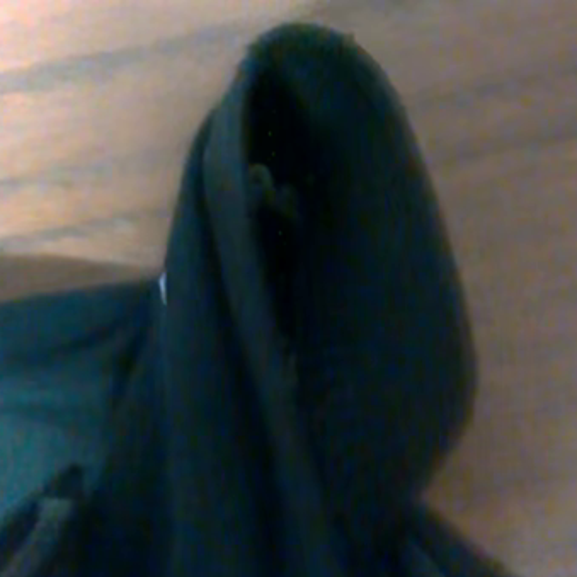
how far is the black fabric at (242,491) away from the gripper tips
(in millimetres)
12 millimetres
